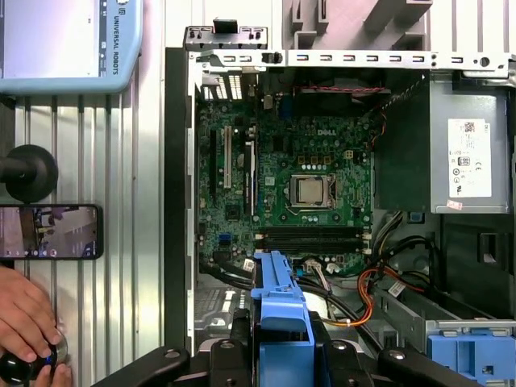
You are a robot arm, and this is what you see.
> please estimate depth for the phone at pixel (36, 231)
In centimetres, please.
45.0 centimetres.
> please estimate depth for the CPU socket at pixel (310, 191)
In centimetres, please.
44.6 centimetres.
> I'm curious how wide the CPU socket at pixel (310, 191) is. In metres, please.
0.065 metres.
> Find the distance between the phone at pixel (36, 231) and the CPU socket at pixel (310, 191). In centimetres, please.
39.4 centimetres.
